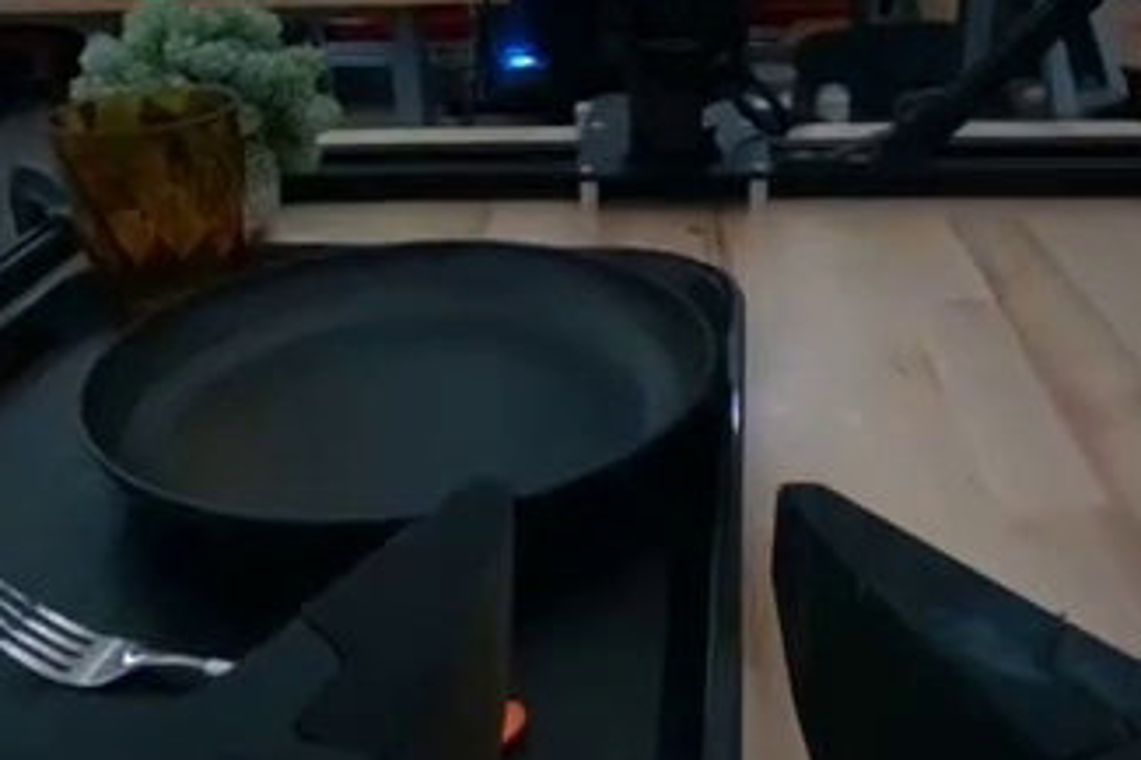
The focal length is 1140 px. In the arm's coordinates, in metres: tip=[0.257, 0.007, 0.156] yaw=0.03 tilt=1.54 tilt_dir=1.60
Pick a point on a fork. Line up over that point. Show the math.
Fork: at (82, 656)
Where the gripper would land: below the image
Offset right in the image ≈ -0.162 m
Offset up in the image ≈ 0.192 m
Image right, in the arm's axes = (cos(yaw), sin(yaw)) = (cos(0.03), sin(0.03)) = (1.000, 0.030)
Image up, in the arm's axes = (-sin(yaw), cos(yaw)) = (-0.030, 1.000)
Move = offset right × image right + offset up × image up = -0.162 × (1.000, 0.030) + 0.192 × (-0.030, 1.000) = (-0.168, 0.187) m
New position = tip + move = (0.257, 0.007) + (-0.168, 0.187) = (0.089, 0.194) m
Distance to move = √((-0.168)² + 0.187²) = 0.251 m
Lined up to begin with (within 0.02 m)? 0.251 ≥ 0.02, so no
